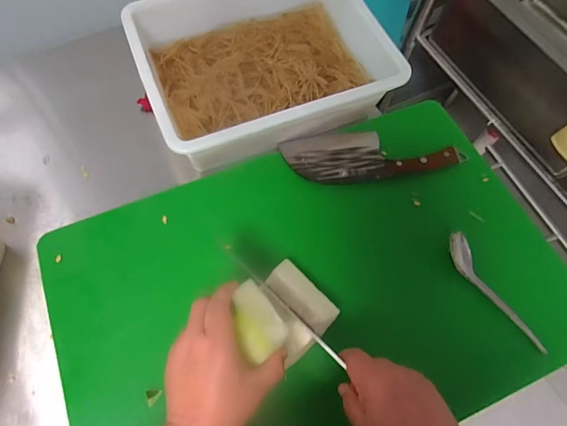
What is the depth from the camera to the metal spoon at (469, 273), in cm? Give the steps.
Opposite edges: (453, 231), (540, 351)
True size across the view: about 18.7 cm
Size in pixels = sqrt((540 - 453)^2 + (351 - 231)^2) = 148 px
Focal length: about 400 px
Depth = focal length * true size / size in pixels = 400 * 18.7 / 148 = 50.5 cm
